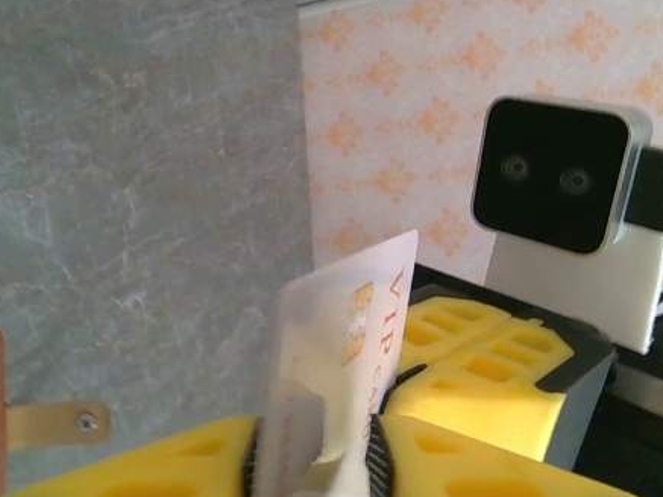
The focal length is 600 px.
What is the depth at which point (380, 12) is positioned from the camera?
77.6 cm

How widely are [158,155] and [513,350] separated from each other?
1.177 feet

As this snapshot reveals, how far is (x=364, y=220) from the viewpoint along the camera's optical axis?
30.30 inches

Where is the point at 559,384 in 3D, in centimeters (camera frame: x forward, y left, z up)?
(12.3, -4.6, -2.7)

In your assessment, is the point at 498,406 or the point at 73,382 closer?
the point at 498,406

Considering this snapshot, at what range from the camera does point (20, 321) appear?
0.311 meters

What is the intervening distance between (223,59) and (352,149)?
0.269 m

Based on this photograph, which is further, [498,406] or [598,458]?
[598,458]

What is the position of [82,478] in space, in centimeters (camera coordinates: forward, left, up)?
(7.0, 2.9, -2.7)

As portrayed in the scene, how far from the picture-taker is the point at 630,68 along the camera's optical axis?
2.218 ft

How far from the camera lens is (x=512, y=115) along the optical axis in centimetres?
17.6

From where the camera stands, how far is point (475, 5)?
0.735 meters

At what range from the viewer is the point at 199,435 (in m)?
0.082

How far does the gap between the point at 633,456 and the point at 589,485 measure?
107mm

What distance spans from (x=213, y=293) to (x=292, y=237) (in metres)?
0.192

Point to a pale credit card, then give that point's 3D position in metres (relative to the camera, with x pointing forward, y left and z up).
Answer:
[339,341], at (0.086, -0.001, -0.013)

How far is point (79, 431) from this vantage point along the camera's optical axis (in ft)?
0.995

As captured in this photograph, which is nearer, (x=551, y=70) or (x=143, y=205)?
(x=143, y=205)
